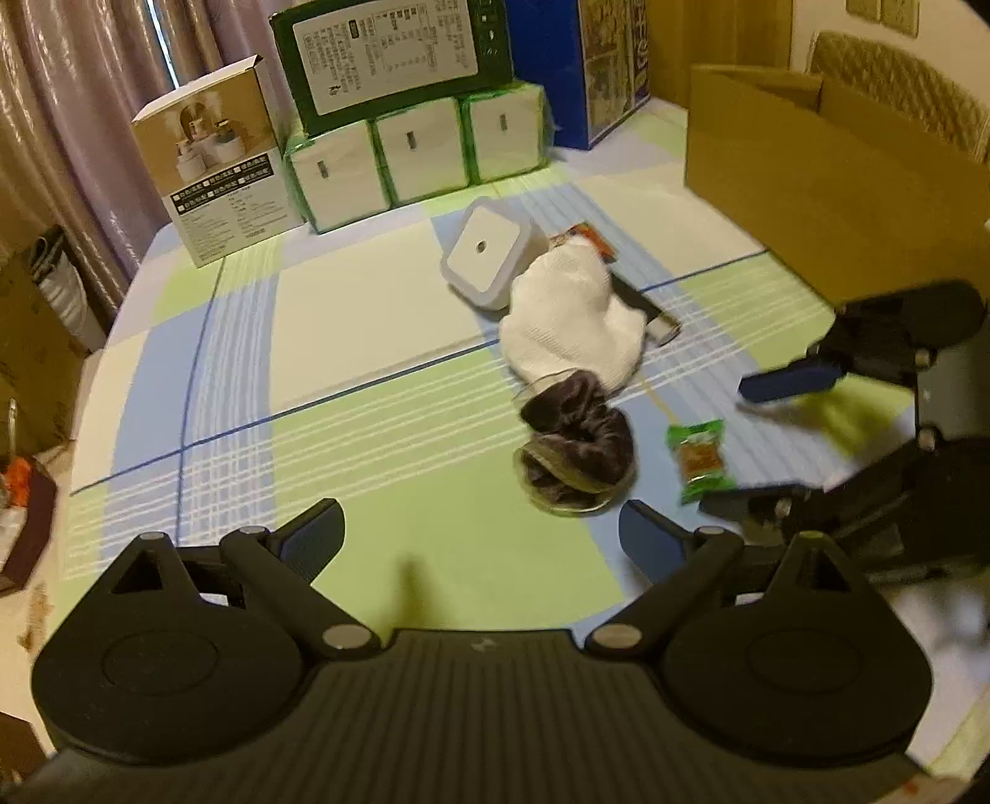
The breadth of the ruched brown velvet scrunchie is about 55 millimeters.
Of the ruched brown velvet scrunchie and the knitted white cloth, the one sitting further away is the knitted white cloth.
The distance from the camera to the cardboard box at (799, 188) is 254 millimeters.
